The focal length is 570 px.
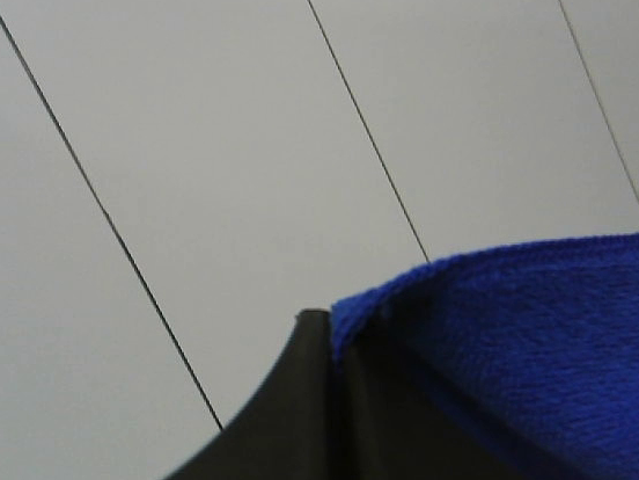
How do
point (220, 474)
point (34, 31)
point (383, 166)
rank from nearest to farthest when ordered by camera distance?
point (220, 474)
point (34, 31)
point (383, 166)

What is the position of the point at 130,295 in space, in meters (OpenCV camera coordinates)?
(-0.264, 0.076, 0.814)

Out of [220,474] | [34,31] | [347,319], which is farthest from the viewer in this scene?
[34,31]

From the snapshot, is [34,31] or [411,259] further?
[411,259]

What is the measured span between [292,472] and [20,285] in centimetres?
81.3

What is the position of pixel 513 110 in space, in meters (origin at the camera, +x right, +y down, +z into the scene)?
(0.325, -0.216, 0.942)

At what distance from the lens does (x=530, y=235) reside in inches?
38.57

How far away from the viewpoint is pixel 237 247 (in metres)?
0.848

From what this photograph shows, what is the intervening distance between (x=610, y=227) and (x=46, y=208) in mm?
915

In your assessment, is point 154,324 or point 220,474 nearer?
point 220,474

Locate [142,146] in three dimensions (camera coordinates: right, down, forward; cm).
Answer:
(-24.6, -13.1, 79.8)

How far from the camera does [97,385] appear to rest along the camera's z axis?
2.673ft

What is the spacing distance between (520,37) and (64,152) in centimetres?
72.5

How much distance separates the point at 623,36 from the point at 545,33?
0.159m

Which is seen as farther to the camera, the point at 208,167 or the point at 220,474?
the point at 208,167

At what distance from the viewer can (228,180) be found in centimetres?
83.5

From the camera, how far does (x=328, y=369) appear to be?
0.097m

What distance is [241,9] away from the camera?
0.810 metres

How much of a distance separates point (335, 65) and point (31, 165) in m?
0.447

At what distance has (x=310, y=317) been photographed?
0.113m

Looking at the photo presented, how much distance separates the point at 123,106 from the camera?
785 millimetres

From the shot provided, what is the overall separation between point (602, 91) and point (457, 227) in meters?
0.358

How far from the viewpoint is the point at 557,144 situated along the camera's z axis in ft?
3.185
